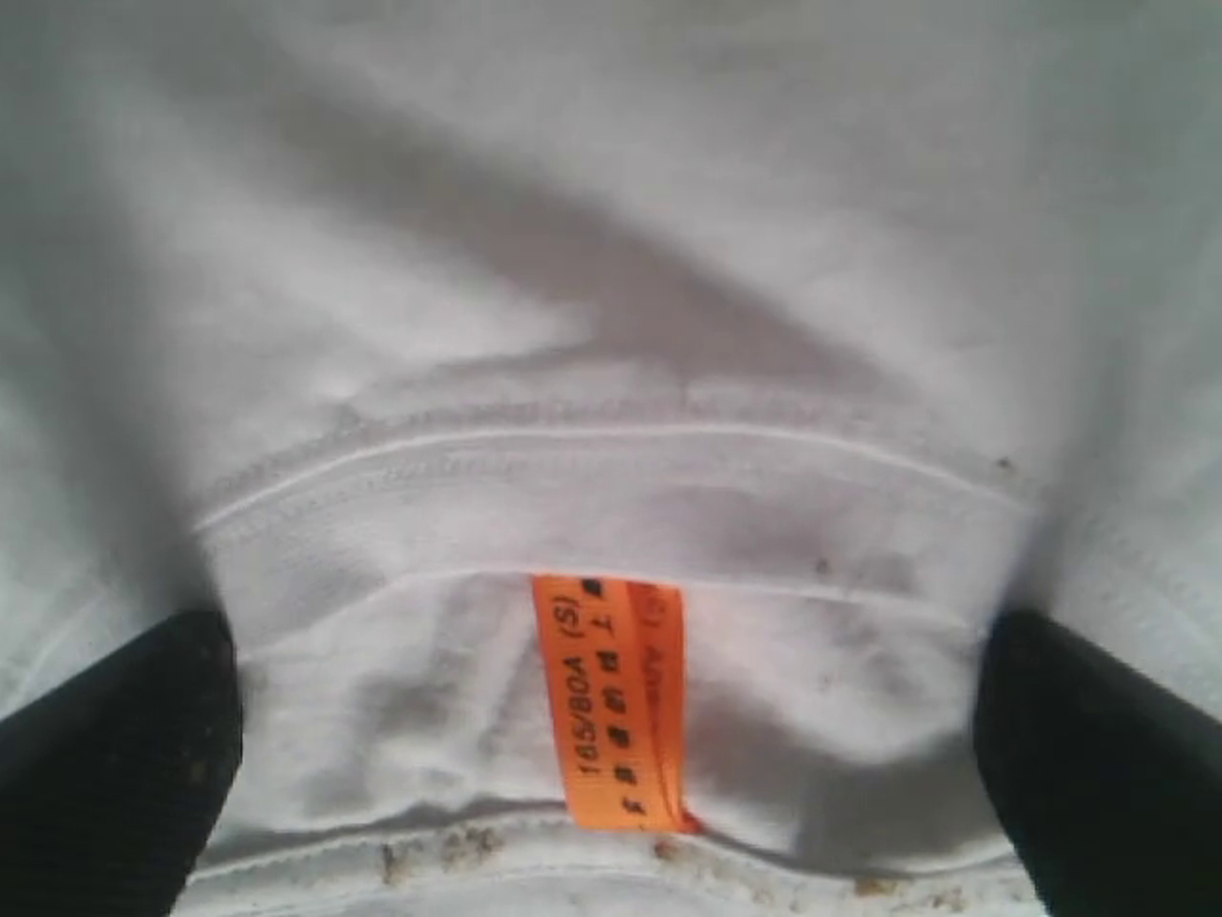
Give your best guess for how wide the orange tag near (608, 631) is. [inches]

That'd be about 0.6 in.

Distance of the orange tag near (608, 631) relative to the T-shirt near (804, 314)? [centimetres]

About 4.2 cm, straight-line.

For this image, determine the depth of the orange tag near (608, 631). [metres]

Depth: 0.109 m.

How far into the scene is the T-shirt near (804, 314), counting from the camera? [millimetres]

98 mm, roughly.

